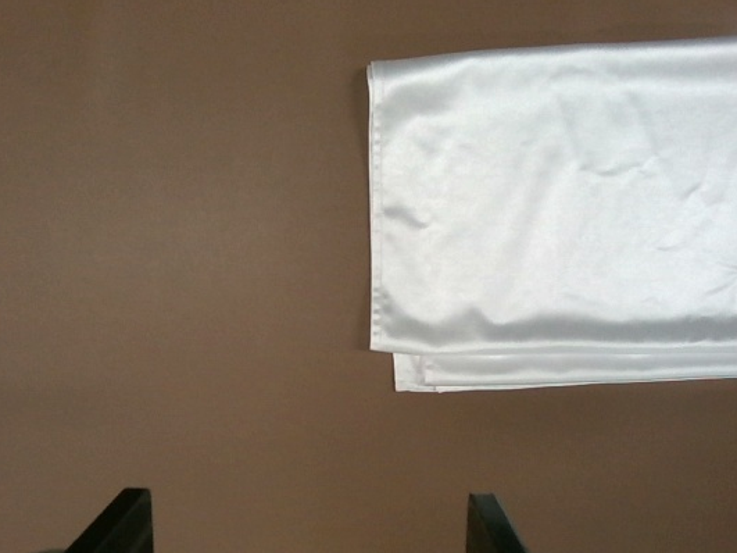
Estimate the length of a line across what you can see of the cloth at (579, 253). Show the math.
Real span ≈ 35.6 cm
Edge pixels: (570, 46), (586, 382)
Span in the image = √((586 − 570)² + (382 − 46)²) = 336 px
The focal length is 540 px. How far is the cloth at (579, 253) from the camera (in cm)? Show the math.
Depth = focal length × real span / span in the image = 540 × 35.6 / 336 = 57.2 cm
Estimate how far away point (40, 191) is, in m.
0.605
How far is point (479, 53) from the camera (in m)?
0.561
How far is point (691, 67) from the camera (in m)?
0.557
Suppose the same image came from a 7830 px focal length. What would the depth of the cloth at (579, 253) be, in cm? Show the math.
Depth = focal length × real span / span in the image = 7830 × 35.6 / 336 = 829.6 cm
